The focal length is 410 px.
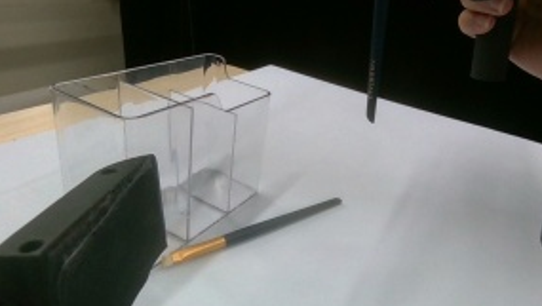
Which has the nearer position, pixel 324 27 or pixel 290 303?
pixel 290 303

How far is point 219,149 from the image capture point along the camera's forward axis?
267 millimetres

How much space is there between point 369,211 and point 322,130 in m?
0.156

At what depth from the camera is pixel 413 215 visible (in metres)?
0.332

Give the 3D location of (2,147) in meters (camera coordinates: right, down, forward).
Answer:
(-0.219, -0.005, 0.360)

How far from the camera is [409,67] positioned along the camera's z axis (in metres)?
1.065

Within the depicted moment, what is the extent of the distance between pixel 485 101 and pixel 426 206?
0.733m

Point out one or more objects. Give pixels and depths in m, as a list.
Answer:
- holder [164, 135]: 0.219 m

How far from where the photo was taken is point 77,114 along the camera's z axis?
213 millimetres

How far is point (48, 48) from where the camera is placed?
157.8 cm

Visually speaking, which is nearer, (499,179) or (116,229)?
(116,229)

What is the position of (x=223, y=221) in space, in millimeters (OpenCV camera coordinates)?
(-33, 49, 302)

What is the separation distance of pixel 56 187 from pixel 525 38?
1.162 ft

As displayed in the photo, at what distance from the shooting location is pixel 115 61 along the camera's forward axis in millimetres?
1849

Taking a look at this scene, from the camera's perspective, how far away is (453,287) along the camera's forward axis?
263 mm

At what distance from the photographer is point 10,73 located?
4.922 ft

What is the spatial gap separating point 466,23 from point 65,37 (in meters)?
1.661

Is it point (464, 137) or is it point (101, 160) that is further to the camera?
point (464, 137)
